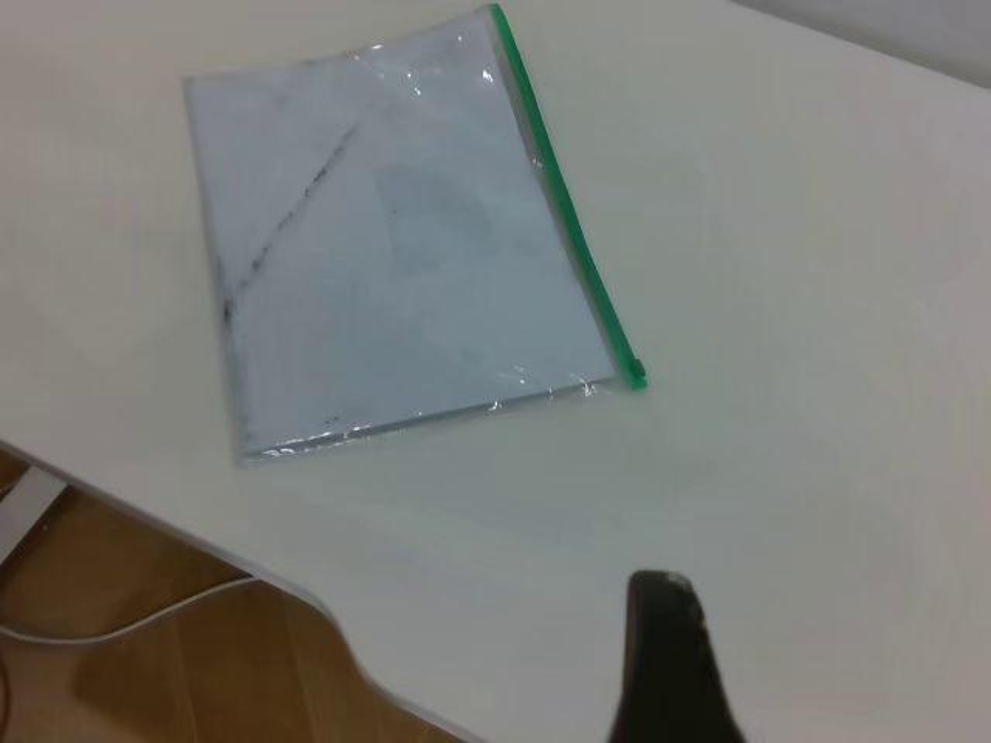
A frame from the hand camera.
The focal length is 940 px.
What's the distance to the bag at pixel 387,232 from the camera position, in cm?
60.9 cm
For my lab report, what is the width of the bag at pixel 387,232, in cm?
23.6 cm
